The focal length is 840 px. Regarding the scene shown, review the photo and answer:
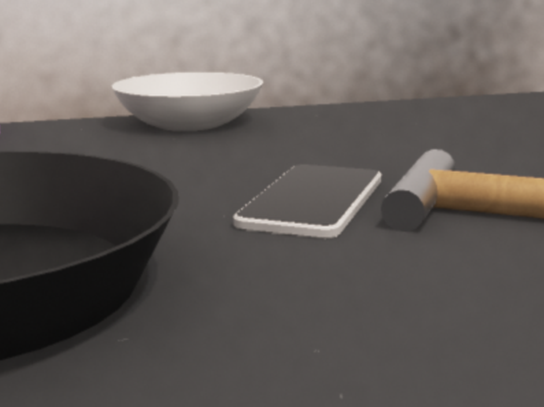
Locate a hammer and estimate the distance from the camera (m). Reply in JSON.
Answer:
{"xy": [511, 196], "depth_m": 0.535}

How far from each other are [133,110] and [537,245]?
16.67 inches

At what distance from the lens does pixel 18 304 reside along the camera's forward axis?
338mm

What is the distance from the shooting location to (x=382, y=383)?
0.342m

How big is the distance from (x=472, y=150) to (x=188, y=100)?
251mm

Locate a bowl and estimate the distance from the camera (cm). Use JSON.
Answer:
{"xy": [188, 107], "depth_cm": 76.3}

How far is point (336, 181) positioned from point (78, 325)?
26.9 centimetres

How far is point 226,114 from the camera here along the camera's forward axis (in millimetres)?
789

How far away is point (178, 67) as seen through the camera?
117.2 centimetres

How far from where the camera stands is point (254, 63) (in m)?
1.197

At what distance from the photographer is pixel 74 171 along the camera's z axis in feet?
1.716

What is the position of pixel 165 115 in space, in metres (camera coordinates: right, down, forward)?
(-0.099, -0.081, 0.773)

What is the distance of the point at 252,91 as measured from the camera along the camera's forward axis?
2.606 feet

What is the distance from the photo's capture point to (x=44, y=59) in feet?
3.684

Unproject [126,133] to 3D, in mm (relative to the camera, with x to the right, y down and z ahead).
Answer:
(-139, -67, 797)
